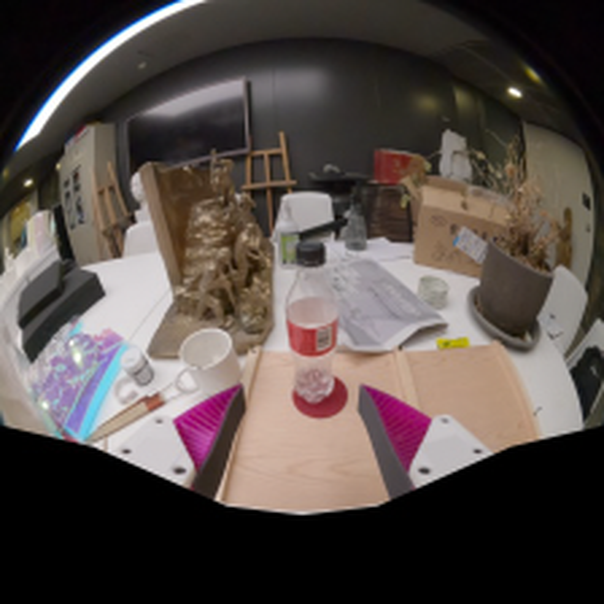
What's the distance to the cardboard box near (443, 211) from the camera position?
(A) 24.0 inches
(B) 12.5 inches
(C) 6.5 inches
A
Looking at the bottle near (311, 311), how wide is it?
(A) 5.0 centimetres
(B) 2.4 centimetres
A
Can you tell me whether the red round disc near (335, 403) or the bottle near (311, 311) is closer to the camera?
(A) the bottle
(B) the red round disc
A
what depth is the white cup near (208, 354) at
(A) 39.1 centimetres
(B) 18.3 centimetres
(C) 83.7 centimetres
A
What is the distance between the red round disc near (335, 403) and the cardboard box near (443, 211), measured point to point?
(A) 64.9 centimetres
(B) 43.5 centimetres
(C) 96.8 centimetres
A
